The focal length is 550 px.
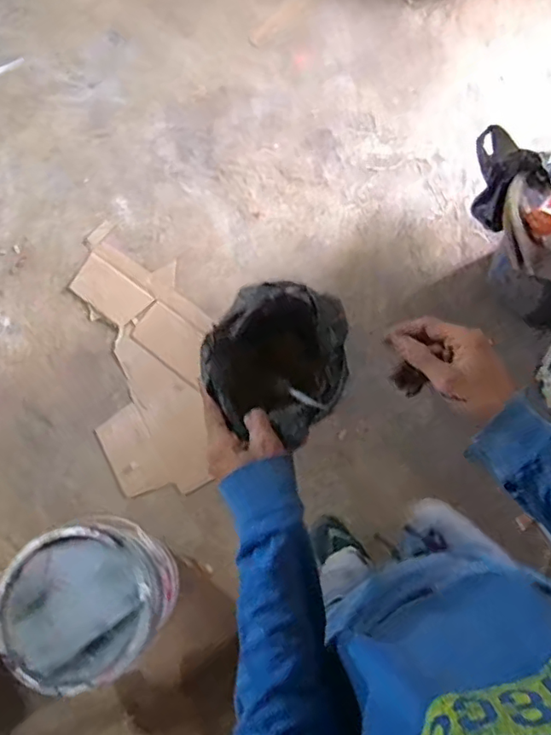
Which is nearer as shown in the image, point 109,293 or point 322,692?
point 322,692

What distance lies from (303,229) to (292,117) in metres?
0.426

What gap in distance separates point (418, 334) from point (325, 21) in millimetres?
1747

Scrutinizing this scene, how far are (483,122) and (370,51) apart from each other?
0.446 metres

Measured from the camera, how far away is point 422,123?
177.5 cm

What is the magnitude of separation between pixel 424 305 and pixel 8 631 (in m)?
1.280

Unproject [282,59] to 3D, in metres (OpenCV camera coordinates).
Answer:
(0.024, -1.032, 1.854)

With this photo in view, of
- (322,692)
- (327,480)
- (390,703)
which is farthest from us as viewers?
(327,480)

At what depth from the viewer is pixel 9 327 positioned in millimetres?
1636

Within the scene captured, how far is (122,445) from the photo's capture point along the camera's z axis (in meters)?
1.521

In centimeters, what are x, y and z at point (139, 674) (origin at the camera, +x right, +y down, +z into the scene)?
(-34.4, 77.7, 140.0)

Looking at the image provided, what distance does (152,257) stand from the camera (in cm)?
168.1

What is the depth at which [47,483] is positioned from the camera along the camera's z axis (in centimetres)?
150.2

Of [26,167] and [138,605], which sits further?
[26,167]

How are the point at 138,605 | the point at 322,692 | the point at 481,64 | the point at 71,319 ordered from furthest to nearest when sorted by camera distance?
the point at 481,64 → the point at 71,319 → the point at 138,605 → the point at 322,692

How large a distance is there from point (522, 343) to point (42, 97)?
1.687 m

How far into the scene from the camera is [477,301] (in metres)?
1.599

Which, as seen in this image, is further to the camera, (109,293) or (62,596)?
(109,293)

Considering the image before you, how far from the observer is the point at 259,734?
15.21 inches

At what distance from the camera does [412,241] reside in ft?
5.426

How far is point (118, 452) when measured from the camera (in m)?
1.517

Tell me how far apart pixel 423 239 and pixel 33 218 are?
1.203 m

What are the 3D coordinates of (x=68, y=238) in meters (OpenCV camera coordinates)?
(-0.636, -0.397, 1.703)
